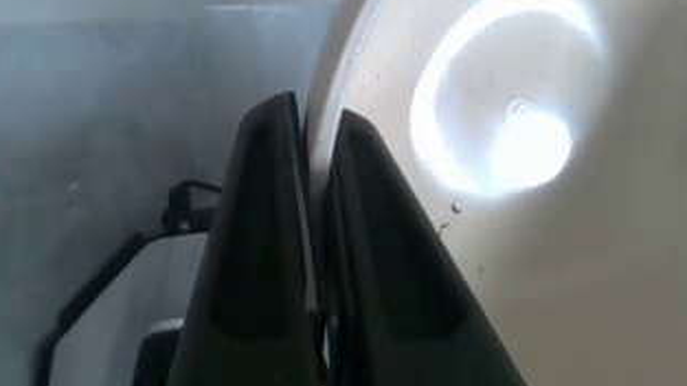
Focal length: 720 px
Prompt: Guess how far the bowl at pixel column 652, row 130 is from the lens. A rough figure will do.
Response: 174 millimetres.

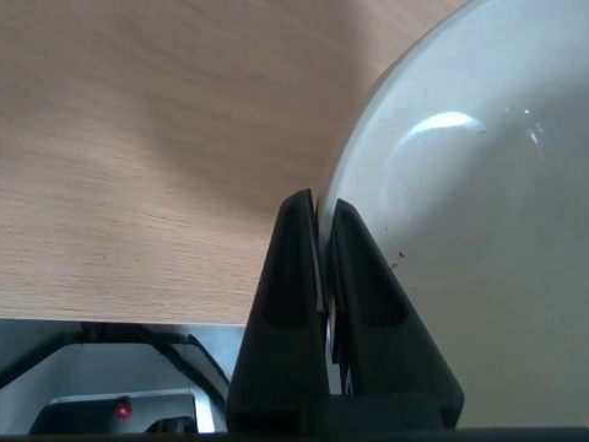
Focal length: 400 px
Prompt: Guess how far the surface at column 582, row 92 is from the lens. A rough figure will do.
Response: 145 millimetres.

